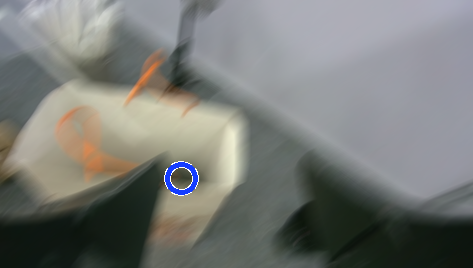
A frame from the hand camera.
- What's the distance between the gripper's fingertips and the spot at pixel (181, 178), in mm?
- Approx. 286 millimetres.
